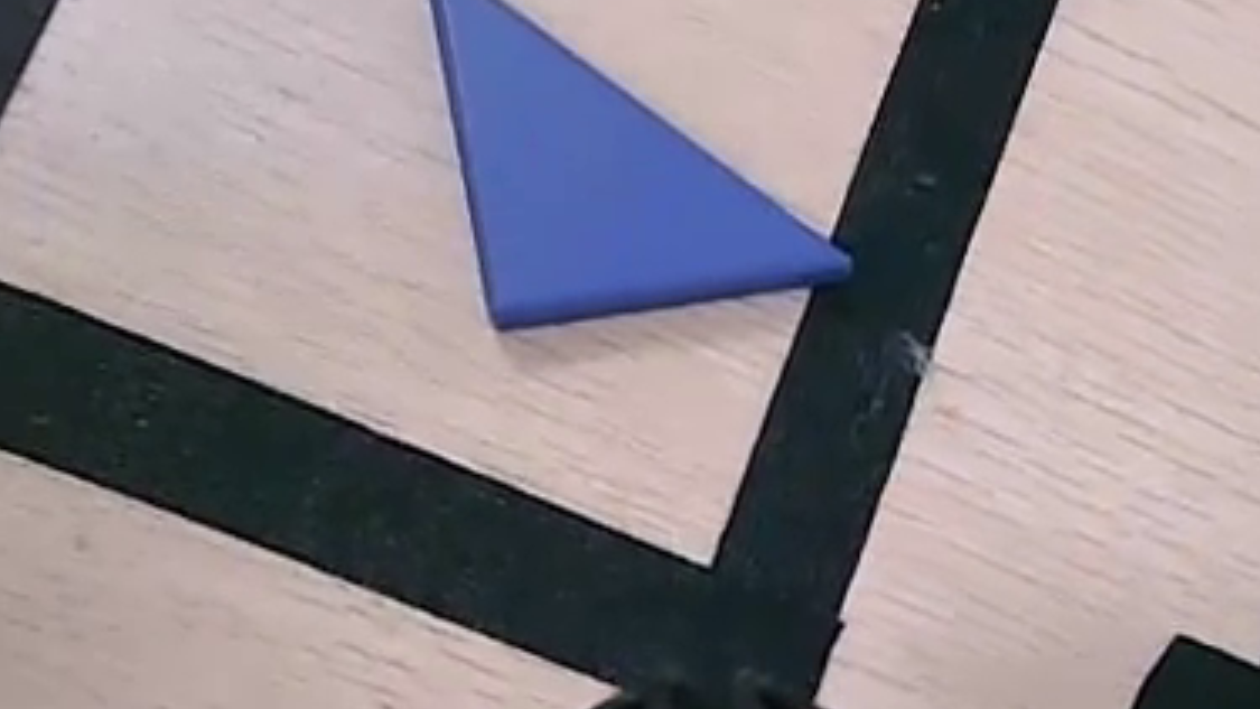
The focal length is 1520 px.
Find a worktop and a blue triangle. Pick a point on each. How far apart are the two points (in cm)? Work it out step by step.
Worktop: pixel (112, 707), depth ≈ 18.2 cm
Blue triangle: pixel (596, 173), depth ≈ 19.3 cm
Difference in the image plane ≈ 8.6 cm
Depth difference = 19.3 - 18.2 = 1.1 cm
Distance = sqrt(difference in the image plane^2 + depth difference^2) = sqrt(8.6^2 + 1.1^2) = 8.7 cm
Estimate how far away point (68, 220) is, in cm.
18.6
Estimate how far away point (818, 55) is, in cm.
21.0
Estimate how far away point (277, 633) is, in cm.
18.7
